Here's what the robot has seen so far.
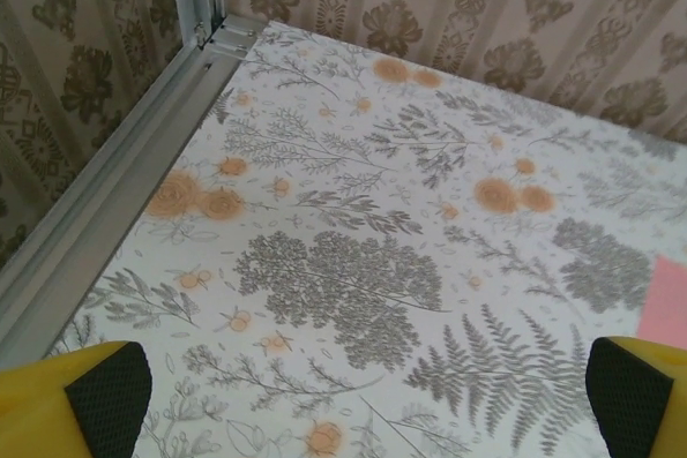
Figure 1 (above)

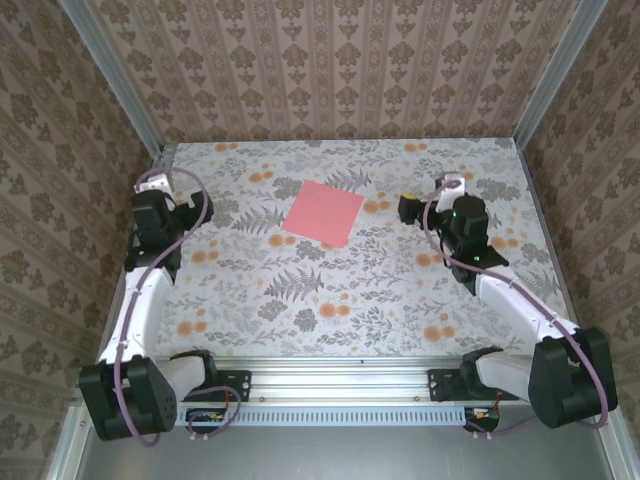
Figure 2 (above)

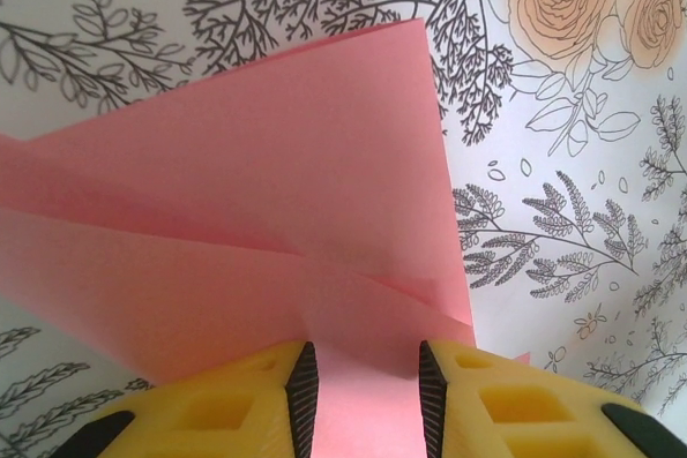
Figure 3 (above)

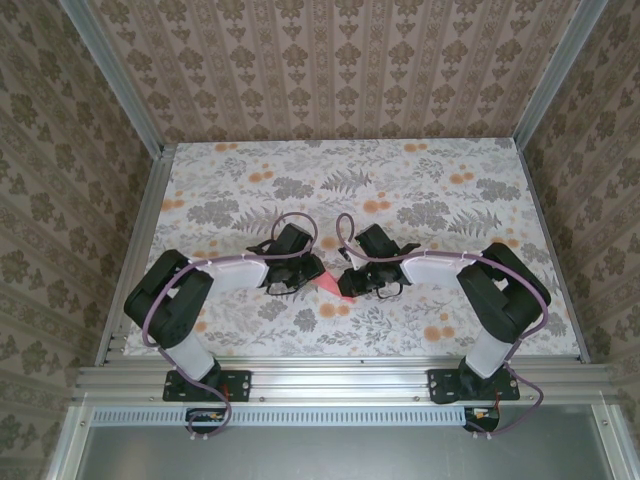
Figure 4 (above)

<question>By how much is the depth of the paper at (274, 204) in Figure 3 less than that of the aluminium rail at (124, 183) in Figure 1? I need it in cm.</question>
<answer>28.2 centimetres</answer>
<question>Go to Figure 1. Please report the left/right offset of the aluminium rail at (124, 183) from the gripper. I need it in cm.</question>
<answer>left 19.2 centimetres</answer>
